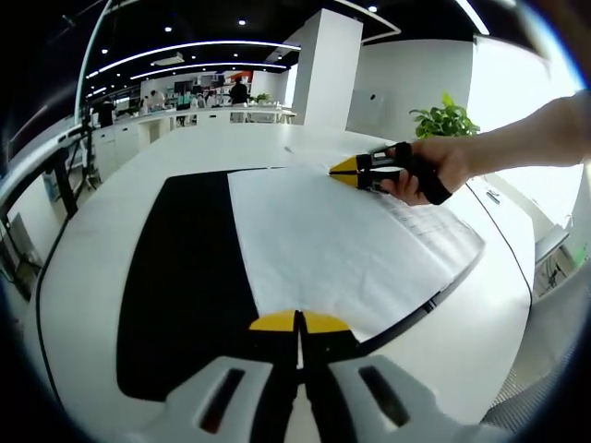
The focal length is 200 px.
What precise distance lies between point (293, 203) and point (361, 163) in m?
0.121

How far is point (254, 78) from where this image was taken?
517.5 cm

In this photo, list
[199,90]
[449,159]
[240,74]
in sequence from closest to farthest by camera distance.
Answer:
[449,159]
[199,90]
[240,74]

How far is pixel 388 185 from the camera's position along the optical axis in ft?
0.803

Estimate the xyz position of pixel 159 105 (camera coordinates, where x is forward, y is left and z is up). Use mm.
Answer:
(3463, 3667, 3067)

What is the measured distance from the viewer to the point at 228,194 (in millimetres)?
248

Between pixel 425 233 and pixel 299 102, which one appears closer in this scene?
pixel 425 233

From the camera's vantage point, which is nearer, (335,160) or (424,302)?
(424,302)

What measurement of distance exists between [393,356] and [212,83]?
5.365 m

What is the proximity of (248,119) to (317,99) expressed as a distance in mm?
2025

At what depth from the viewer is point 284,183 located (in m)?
0.288

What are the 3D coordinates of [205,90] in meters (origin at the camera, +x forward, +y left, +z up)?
(3.595, 2.281, 3.224)

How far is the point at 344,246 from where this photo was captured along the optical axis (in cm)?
18.3

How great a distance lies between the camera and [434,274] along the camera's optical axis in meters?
0.157

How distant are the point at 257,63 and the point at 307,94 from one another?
4.555m

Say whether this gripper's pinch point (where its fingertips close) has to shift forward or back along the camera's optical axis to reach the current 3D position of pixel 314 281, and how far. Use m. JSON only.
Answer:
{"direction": "forward", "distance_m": 0.031}

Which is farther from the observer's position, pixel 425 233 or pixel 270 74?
pixel 270 74

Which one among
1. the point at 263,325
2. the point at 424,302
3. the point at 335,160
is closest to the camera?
the point at 263,325

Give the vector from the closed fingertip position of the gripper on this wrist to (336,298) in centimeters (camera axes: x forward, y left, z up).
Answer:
(1.9, -2.5, 0.1)

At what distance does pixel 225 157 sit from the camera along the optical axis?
381 millimetres

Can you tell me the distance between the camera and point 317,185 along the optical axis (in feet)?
0.948

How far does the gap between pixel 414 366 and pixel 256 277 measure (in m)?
0.138

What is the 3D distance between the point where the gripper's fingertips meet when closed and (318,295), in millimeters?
23

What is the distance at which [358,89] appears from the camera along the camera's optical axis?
2887 millimetres

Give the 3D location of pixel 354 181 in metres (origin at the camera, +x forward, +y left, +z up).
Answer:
(0.286, -0.086, 0.062)

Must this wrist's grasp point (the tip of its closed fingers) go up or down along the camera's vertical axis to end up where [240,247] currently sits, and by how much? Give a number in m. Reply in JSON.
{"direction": "up", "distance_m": 0.035}

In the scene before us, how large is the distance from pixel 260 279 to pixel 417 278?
0.142m
